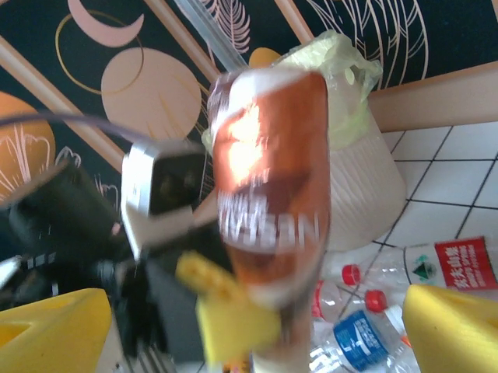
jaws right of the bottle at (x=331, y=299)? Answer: no
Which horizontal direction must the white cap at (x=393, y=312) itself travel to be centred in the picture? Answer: left
